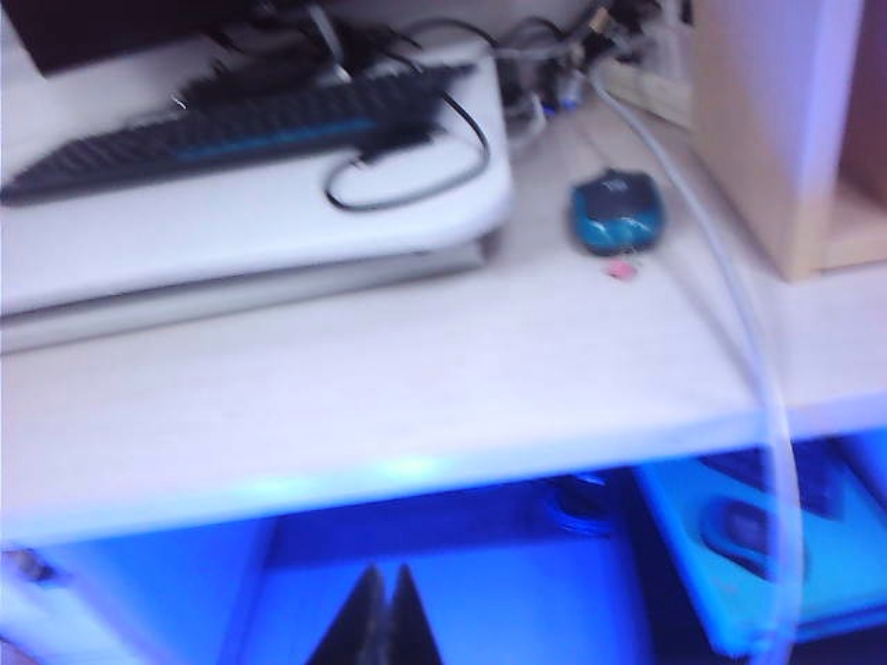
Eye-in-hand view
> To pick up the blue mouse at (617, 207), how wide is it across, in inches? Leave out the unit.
2.2
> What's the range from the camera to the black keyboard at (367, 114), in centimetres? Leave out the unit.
50.1
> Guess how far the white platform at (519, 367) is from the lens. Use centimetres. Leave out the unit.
34.0
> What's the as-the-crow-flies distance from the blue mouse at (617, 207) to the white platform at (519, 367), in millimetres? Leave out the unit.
132
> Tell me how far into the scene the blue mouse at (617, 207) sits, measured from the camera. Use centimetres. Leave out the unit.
39.8
